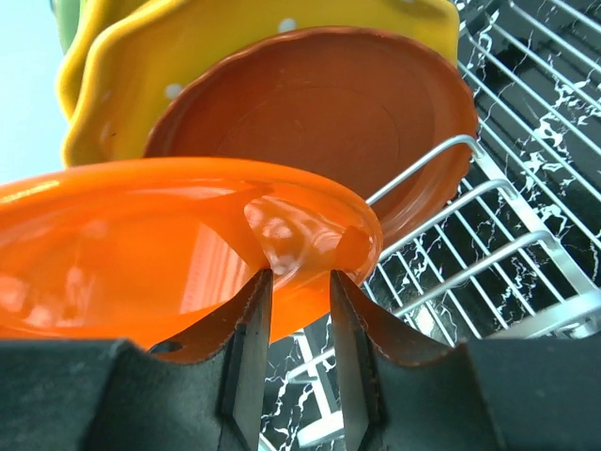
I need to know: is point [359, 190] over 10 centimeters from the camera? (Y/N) Y.
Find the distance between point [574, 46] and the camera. The depth is 36.8 centimeters.
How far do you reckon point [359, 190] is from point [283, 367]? Around 34.4 centimeters, point to point.
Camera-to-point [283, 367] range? Estimated at 48.3 centimeters.
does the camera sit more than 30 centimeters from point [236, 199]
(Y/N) N.
